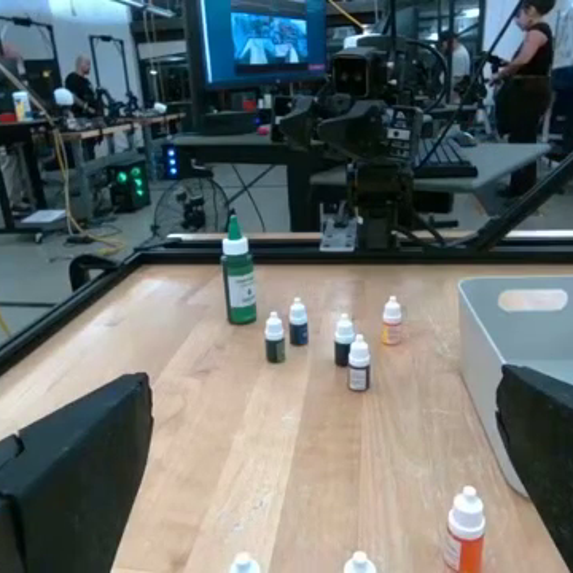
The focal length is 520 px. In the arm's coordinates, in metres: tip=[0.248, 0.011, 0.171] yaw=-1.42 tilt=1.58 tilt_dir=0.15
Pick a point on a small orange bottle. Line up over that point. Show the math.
Small orange bottle: pixel (465, 524)
Going straight down, the gripper lands: below the picture
Offset right in the picture ≈ 0.080 m
Offset up in the picture ≈ 0.110 m
Picture right, in the arm's axes = (cos(yaw), sin(yaw)) = (cos(-1.42), sin(-1.42)) = (0.150, -0.989)
Picture up, in the arm's axes = (-sin(yaw), cos(yaw)) = (0.989, 0.150)
Move = offset right · picture right + offset up · picture up = 0.080 · (0.150, -0.989) + 0.110 · (0.989, 0.150) = (0.121, -0.063) m
Target = tip + move = (0.248, 0.011) + (0.121, -0.063) = (0.369, -0.052) m
Length of the move = √(0.121² + (-0.063)²) = 0.136 m
Lined up before moving (within 0.02 m)? 0.136 ≥ 0.02, so no
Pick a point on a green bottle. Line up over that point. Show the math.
Green bottle: pixel (239, 268)
Going straight down, the gripper lands: below the picture
Offset right in the picture ≈ -0.055 m
Offset up in the picture ≈ 0.433 m
Picture right, in the arm's axes = (cos(yaw), sin(yaw)) = (cos(-1.42), sin(-1.42)) = (0.150, -0.989)
Picture up, in the arm's axes = (-sin(yaw), cos(yaw)) = (0.989, 0.150)
Move = offset right · picture right + offset up · picture up = -0.055 · (0.150, -0.989) + 0.433 · (0.989, 0.150) = (0.420, 0.119) m
Target = tip + move = (0.248, 0.011) + (0.420, 0.119) = (0.668, 0.130) m
Length of the move = √(0.420² + 0.119²) = 0.437 m
Lined up before moving (within 0.02 m)? 0.437 ≥ 0.02, so no
